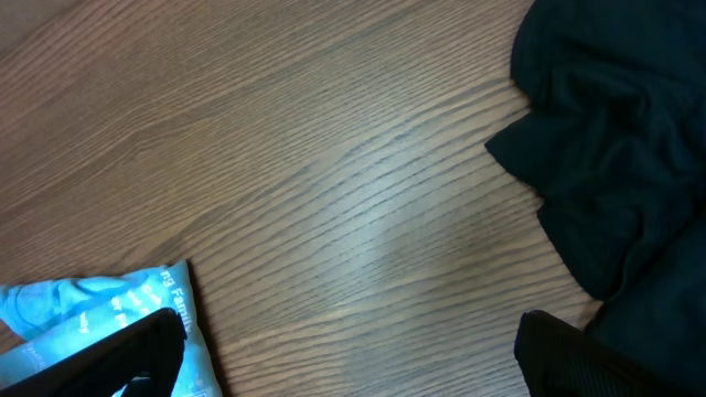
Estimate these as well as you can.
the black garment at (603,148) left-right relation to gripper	right
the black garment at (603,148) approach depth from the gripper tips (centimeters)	16.5
